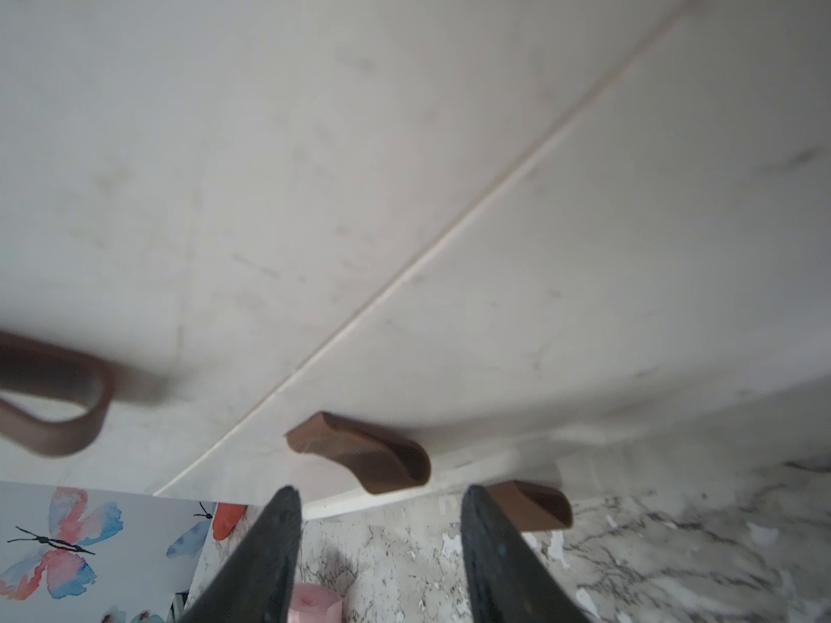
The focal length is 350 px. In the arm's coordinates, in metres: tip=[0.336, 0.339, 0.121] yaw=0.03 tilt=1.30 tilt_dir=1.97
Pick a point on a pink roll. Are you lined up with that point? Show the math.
Pink roll: pixel (313, 593)
Spot straight below the gripper: (583, 543)
Error right in the picture ~ -0.198 m
Error up in the picture ~ -0.016 m
Picture right, in the arm's axes = (cos(yaw), sin(yaw)) = (cos(0.03), sin(0.03)) = (1.000, 0.030)
Picture up, in the arm's axes = (-sin(yaw), cos(yaw)) = (-0.030, 1.000)
Move = error right * picture right + error up * picture up = -0.198 * (1.000, 0.030) + (-0.016) * (-0.030, 1.000) = (-0.198, -0.022) m
New position = tip + move = (0.336, 0.339) + (-0.198, -0.022) = (0.138, 0.317) m
Distance to move = sqrt((-0.198)**2 + (-0.022)**2) = 0.199 m
Lined up (within 0.02 m)? 0.199 >= 0.02, so no
